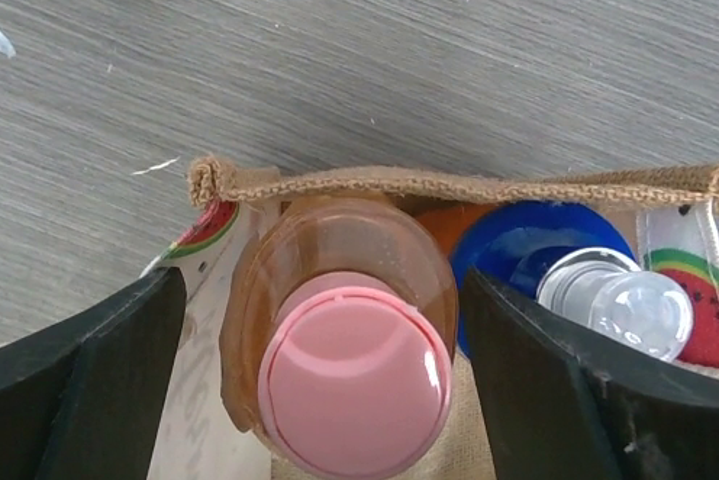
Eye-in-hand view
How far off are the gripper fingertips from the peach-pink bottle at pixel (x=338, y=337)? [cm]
5.2

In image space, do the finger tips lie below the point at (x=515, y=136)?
yes

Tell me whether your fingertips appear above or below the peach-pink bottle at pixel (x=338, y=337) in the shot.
above

